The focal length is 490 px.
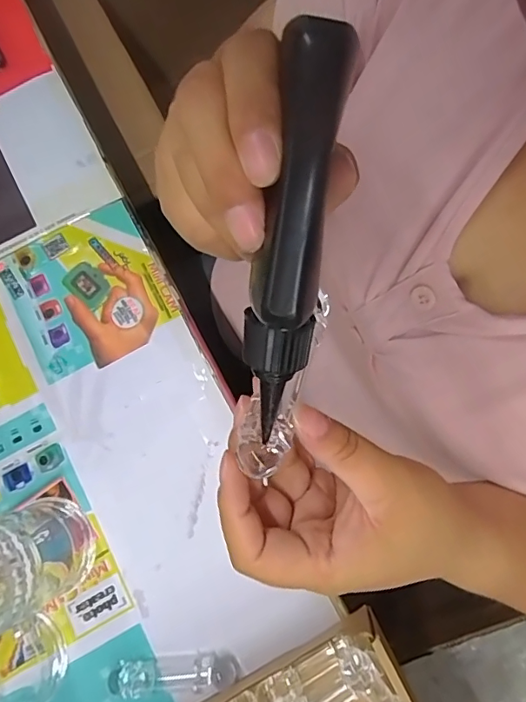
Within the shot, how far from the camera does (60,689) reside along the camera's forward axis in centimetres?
41.9

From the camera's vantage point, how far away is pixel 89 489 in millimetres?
438

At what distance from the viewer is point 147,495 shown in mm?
434

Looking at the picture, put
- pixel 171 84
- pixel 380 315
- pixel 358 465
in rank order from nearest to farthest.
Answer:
pixel 358 465, pixel 380 315, pixel 171 84

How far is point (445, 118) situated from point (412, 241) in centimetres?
6.5

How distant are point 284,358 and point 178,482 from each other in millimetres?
289

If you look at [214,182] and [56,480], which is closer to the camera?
[214,182]

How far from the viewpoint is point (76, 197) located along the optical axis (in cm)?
47.4

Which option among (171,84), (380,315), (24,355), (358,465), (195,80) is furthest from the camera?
(171,84)

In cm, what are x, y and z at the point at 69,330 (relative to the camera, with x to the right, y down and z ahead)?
(-17.5, -2.0, 46.0)

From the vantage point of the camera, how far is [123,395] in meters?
0.447

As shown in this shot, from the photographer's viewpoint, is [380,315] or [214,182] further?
[380,315]

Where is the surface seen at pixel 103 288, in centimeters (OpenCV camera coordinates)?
(-14.8, -6.0, 46.4)

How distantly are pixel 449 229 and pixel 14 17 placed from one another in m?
0.516

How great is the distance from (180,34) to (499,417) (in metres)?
0.815

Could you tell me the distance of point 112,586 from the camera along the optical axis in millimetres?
426

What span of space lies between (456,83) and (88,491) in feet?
1.337

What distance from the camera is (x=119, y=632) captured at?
1.375 ft

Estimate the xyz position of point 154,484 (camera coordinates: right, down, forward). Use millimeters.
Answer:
(-92, 114, 435)

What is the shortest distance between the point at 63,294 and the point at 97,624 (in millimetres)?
283

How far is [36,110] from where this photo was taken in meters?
0.512

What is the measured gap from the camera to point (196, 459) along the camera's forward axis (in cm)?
43.5
